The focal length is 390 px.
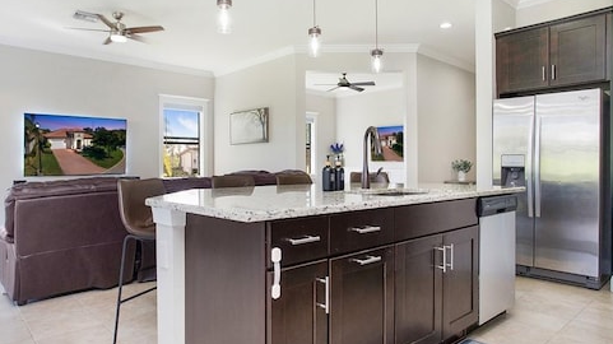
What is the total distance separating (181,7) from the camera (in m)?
4.32

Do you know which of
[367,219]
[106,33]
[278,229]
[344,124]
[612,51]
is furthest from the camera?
[344,124]

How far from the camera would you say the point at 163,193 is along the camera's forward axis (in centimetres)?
274

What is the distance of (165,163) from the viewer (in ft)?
22.5

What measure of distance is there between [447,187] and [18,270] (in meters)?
3.26

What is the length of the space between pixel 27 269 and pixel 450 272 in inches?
119

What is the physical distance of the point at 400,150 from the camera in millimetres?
8938

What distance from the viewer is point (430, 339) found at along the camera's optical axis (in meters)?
2.10

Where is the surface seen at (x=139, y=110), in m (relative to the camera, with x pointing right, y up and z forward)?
(-2.88, 1.07, 6.47)

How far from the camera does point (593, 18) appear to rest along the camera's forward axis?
12.0 ft

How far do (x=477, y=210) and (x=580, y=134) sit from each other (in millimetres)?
1806

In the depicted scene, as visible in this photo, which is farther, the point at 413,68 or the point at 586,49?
the point at 413,68

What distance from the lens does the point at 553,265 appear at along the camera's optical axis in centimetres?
375

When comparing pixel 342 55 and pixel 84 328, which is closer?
pixel 84 328

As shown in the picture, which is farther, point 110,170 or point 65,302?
point 110,170

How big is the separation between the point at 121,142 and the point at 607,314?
6328mm

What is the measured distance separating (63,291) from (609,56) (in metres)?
5.02

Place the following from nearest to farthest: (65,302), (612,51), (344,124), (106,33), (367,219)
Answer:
1. (367,219)
2. (65,302)
3. (612,51)
4. (106,33)
5. (344,124)

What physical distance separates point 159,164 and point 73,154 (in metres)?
1.44

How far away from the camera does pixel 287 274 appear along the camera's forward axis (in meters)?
1.39

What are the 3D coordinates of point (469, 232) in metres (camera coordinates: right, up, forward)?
(0.96, -0.36, 2.39)

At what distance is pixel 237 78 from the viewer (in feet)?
22.8

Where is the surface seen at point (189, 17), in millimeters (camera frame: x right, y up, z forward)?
(-1438, 1888, 4631)
